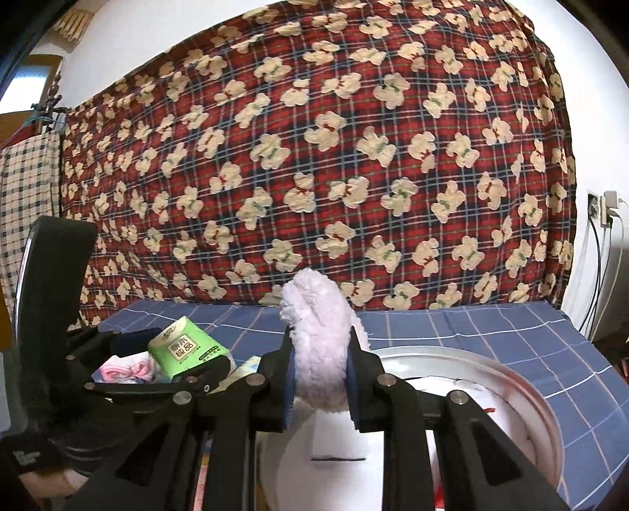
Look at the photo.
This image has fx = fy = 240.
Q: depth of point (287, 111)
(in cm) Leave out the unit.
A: 38.1
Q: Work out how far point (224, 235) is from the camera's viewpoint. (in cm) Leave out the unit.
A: 47.9
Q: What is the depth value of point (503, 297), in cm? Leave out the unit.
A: 44.2
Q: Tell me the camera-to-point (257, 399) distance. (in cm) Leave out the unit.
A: 7.0
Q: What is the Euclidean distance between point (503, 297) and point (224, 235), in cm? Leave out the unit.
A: 64.7
